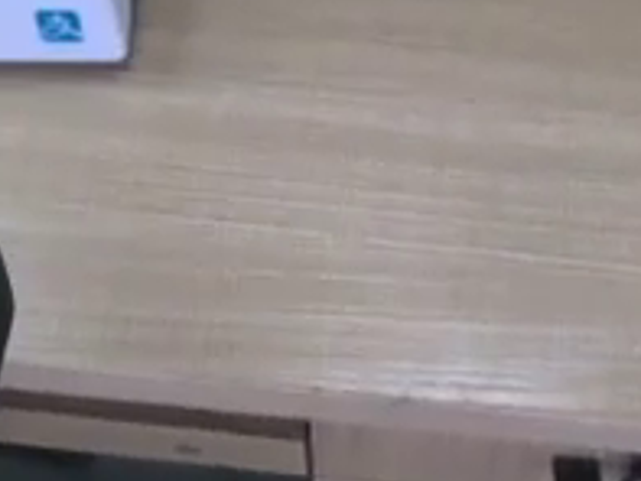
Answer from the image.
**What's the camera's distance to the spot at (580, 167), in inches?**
16.2 inches.

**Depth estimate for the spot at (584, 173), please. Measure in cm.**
41.1 centimetres.

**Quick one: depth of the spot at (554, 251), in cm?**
39.4 centimetres.

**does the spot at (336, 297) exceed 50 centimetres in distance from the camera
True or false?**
False.

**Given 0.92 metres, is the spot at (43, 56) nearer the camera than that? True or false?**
True.

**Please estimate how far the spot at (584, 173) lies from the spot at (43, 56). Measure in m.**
0.214 metres.

